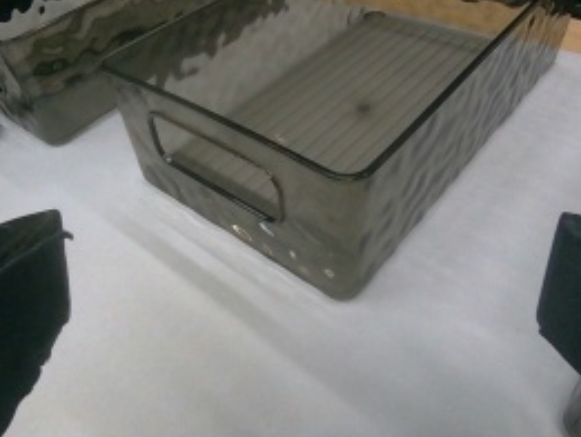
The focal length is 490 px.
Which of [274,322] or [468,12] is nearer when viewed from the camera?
[274,322]

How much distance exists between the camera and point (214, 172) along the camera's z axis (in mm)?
273

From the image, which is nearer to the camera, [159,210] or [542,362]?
[542,362]

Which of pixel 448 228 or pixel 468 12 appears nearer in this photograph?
pixel 448 228

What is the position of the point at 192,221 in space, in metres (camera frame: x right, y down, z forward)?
(-0.053, 0.002, 0.258)

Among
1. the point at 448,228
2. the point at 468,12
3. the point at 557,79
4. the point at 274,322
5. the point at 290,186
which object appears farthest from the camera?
the point at 468,12

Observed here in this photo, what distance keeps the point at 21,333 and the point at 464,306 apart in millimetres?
189

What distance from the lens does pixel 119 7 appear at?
0.301 metres

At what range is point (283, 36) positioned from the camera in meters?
0.335

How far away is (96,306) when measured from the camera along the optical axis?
224mm

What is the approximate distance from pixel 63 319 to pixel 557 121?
12.02 inches

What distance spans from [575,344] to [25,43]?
0.971 feet

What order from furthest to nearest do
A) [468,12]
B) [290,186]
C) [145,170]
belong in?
[468,12]
[145,170]
[290,186]

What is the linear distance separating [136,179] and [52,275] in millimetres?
220

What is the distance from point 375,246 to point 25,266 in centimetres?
16.0

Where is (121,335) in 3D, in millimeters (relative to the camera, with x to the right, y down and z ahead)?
(-76, 52, 213)

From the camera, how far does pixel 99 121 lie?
0.328 meters

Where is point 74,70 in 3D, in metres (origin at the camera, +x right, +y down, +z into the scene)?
(-0.138, -0.094, 0.295)

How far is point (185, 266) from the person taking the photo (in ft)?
0.781

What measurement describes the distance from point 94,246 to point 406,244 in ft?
0.524

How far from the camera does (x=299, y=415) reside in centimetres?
18.7

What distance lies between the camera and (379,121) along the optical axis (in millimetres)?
306

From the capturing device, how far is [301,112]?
317mm
